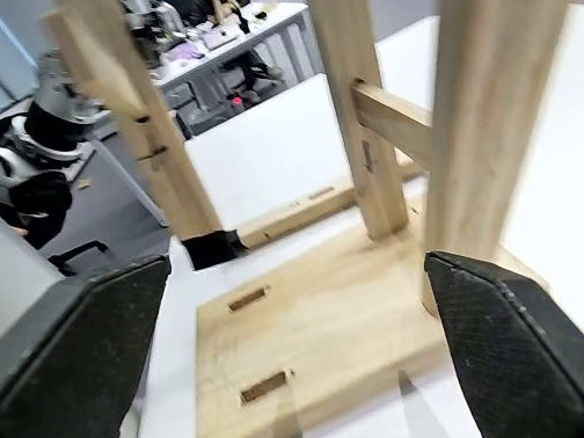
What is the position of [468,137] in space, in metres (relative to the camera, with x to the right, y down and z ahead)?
(0.064, -0.029, 0.132)

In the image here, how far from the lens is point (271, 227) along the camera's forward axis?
383mm

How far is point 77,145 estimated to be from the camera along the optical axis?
40.6 cm

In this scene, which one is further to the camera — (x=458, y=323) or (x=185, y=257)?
(x=185, y=257)

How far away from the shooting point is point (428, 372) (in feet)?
0.71

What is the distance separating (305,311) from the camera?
0.881ft

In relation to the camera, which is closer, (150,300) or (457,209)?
(150,300)

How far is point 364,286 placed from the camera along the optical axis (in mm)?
264

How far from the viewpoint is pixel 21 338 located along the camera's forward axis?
0.06m

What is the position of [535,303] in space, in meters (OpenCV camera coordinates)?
(0.044, 0.015, 0.064)

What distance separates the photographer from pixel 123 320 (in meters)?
0.07

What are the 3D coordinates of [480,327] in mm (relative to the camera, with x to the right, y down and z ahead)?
(40, 23, 73)

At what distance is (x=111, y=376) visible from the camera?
68mm

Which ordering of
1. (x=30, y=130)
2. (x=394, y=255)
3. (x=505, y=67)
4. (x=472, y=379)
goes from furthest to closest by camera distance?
(x=30, y=130) → (x=394, y=255) → (x=505, y=67) → (x=472, y=379)

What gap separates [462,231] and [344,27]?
150 millimetres

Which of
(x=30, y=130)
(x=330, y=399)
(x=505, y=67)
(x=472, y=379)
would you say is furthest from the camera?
(x=30, y=130)

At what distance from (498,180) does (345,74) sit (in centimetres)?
13.3

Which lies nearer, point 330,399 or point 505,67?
point 505,67

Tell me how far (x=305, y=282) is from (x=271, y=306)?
3.5 centimetres

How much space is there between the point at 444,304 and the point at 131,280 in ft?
0.26

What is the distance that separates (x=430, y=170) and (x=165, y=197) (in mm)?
215

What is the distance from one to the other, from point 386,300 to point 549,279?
4.53 inches

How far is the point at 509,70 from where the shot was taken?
119mm
